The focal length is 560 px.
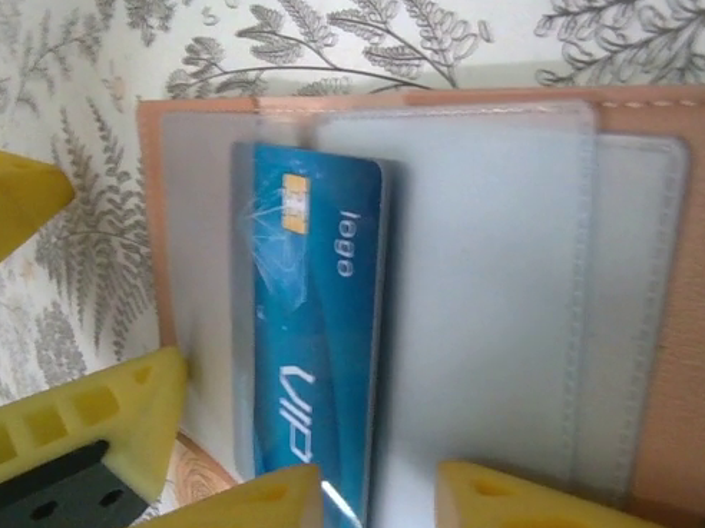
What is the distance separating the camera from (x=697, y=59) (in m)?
0.068

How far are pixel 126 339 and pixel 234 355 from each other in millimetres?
84

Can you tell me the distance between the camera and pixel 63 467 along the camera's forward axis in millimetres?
127

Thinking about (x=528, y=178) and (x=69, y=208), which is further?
(x=69, y=208)

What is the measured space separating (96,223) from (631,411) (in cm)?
20.1

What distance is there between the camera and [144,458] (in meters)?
0.144

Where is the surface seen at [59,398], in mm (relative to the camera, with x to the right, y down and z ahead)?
(-73, 33, 140)

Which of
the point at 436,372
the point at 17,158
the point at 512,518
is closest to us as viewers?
the point at 512,518

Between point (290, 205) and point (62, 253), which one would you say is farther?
point (62, 253)

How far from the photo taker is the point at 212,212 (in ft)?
0.477

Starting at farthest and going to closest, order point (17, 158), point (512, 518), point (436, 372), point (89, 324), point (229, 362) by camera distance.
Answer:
point (89, 324) > point (17, 158) > point (229, 362) > point (436, 372) > point (512, 518)

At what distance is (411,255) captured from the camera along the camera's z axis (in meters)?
0.102

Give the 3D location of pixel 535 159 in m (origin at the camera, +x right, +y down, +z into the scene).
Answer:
(0.028, -0.016, 0.085)

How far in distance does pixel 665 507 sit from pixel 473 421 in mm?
32

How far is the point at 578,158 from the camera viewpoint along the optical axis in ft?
0.263

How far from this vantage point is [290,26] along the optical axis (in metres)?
0.124

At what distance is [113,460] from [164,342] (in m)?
0.053

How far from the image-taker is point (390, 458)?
11.0 centimetres

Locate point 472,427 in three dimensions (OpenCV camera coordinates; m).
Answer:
(0.021, 0.029, 0.097)

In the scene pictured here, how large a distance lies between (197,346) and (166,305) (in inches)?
0.88

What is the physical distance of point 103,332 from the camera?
0.743ft

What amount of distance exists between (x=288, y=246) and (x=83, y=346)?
0.569 ft

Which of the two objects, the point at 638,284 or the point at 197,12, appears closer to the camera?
the point at 638,284
